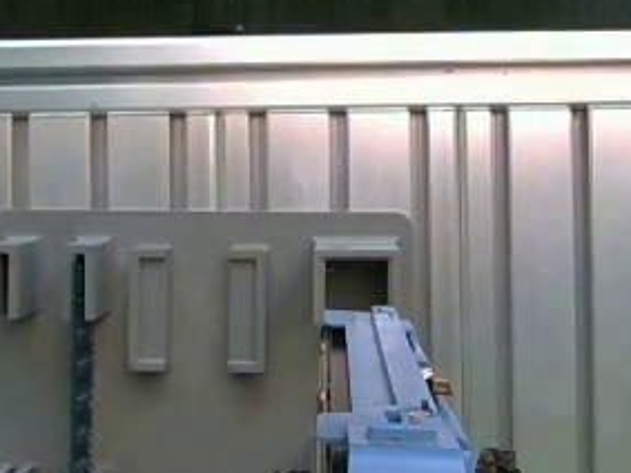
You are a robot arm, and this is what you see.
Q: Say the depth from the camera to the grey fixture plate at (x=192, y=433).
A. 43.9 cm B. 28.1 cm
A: A
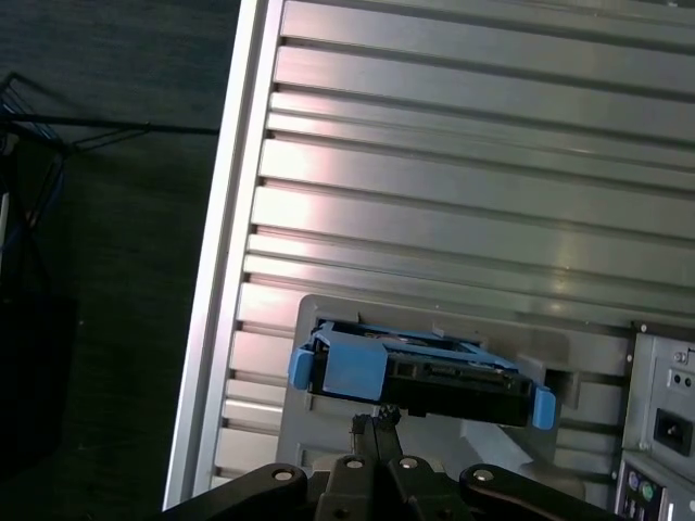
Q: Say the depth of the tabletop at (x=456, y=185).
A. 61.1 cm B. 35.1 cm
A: B
